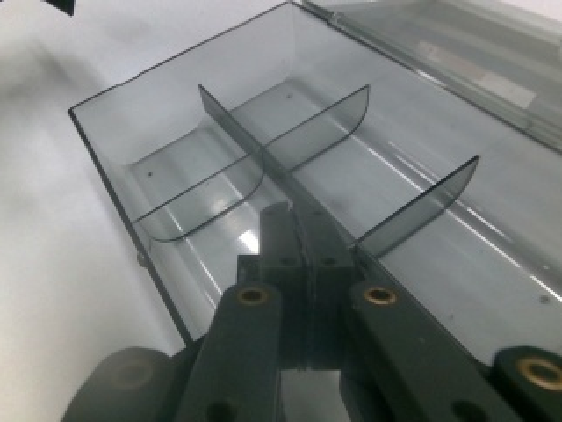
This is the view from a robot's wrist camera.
| the long divider @ 273,173 depth estimate (centimetres) | 17 |
| depth at the spot at pixel 0,333 (centimetres) | 15 |
| farther of the spot at pixel 174,343 and the spot at pixel 309,298 | spot at pixel 174,343 |
| nearest to cam (the spot at pixel 513,338|the spot at pixel 204,350) | spot at pixel 204,350 |
